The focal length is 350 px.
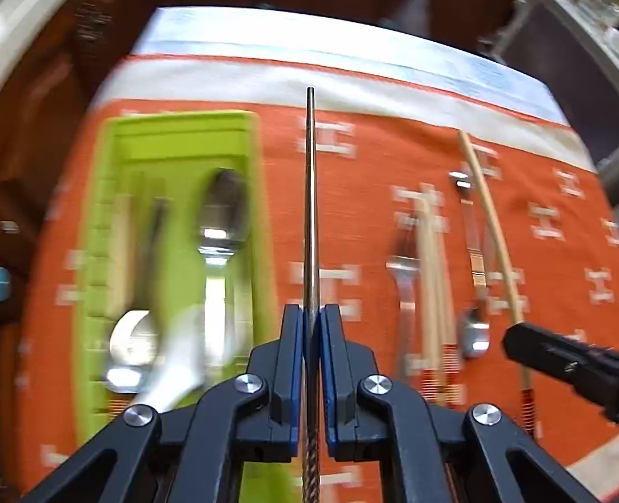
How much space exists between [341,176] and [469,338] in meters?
0.175

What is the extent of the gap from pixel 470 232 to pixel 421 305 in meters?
0.095

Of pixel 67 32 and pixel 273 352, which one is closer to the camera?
pixel 273 352

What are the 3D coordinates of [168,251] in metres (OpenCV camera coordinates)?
(-0.103, 0.001, 0.245)

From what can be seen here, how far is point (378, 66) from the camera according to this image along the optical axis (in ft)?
1.282

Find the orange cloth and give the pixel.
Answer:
(352, 212)

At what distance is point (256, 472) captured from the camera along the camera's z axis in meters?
0.197

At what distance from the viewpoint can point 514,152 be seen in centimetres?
37.2

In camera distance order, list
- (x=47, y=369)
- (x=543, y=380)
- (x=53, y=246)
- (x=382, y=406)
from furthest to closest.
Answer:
(x=543, y=380) → (x=53, y=246) → (x=47, y=369) → (x=382, y=406)

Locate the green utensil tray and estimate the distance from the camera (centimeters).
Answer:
(100,183), 21.3 centimeters

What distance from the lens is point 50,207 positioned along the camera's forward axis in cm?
38.2

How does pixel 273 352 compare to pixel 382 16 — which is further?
pixel 382 16

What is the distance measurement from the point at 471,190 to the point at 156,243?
0.974 feet

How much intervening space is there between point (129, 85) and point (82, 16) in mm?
267

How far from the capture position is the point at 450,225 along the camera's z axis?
304 millimetres

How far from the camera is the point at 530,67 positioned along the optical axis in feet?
2.579

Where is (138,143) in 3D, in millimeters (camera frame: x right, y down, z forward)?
(-140, -87, 252)

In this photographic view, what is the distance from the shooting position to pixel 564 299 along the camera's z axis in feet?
0.980

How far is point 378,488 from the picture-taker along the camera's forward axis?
20.4cm

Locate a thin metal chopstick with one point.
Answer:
(310, 183)
